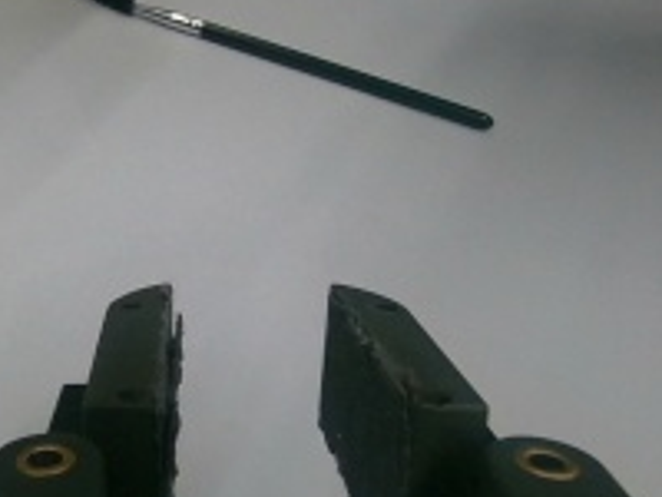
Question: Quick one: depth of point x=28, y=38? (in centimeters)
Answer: Looks like 26.5 cm.

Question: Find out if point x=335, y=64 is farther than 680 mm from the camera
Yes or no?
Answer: no

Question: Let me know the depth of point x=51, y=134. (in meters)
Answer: Maybe 0.236 m.

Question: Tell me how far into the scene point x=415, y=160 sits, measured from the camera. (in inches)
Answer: Point x=415, y=160 sits about 10.4 in away.

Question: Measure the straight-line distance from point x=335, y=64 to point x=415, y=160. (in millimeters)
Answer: That's roughly 51 mm.

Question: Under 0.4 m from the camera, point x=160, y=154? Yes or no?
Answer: yes

